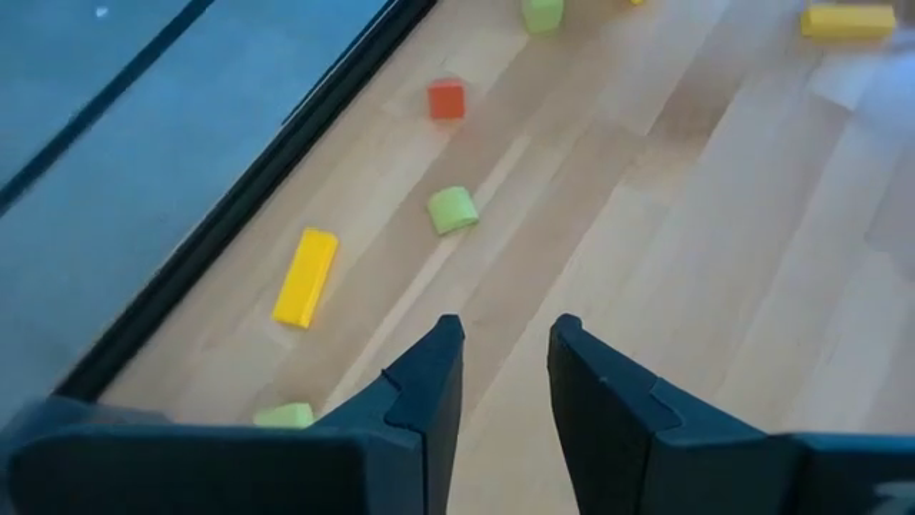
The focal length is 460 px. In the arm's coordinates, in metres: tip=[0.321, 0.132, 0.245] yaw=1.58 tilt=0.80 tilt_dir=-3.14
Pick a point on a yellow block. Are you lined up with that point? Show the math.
Yellow block: at (306, 278)
Spot straight below the gripper: (476, 440)
Offset right in the picture ≈ -0.131 m
Offset up in the picture ≈ 0.118 m
Picture right, in the arm's axes = (cos(yaw), sin(yaw)) = (cos(1.58), sin(1.58)) = (-0.009, 1.000)
Picture up, in the arm's axes = (-sin(yaw), cos(yaw)) = (-1.000, -0.009)
Move = offset right × picture right + offset up × picture up = -0.131 × (-0.009, 1.000) + 0.118 × (-1.000, -0.009) = (-0.117, -0.132) m
Target = tip + move = (0.321, 0.132) + (-0.117, -0.132) = (0.204, 0.000) m
Distance to move = √((-0.117)² + (-0.132)²) = 0.176 m
Lined up (within 0.02 m)? 0.176 ≥ 0.02, so no
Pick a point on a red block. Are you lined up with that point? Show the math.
Red block: at (446, 90)
Spot straight below the gripper: (476, 440)
Offset right in the picture ≈ -0.021 m
Offset up in the picture ≈ 0.273 m
Picture right, in the arm's axes = (cos(yaw), sin(yaw)) = (cos(1.58), sin(1.58)) = (-0.009, 1.000)
Picture up, in the arm's axes = (-sin(yaw), cos(yaw)) = (-1.000, -0.009)
Move = offset right × picture right + offset up × picture up = -0.021 × (-0.009, 1.000) + 0.273 × (-1.000, -0.009) = (-0.273, -0.023) m
Target = tip + move = (0.321, 0.132) + (-0.273, -0.023) = (0.048, 0.109) m
Distance to move = √((-0.273)² + (-0.023)²) = 0.274 m
Lined up (within 0.02 m)? 0.274 ≥ 0.02, so no
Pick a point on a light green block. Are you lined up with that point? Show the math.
Light green block: at (548, 23)
Spot straight below the gripper: (476, 440)
Offset right in the picture ≈ 0.075 m
Offset up in the picture ≈ 0.375 m
Picture right, in the arm's axes = (cos(yaw), sin(yaw)) = (cos(1.58), sin(1.58)) = (-0.009, 1.000)
Picture up, in the arm's axes = (-sin(yaw), cos(yaw)) = (-1.000, -0.009)
Move = offset right × picture right + offset up × picture up = 0.075 × (-0.009, 1.000) + 0.375 × (-1.000, -0.009) = (-0.376, 0.072) m
Target = tip + move = (0.321, 0.132) + (-0.376, 0.072) = (-0.055, 0.204) m
Distance to move = √((-0.376)² + 0.072²) = 0.383 m
Lined up (within 0.02 m)? 0.383 ≥ 0.02, so no
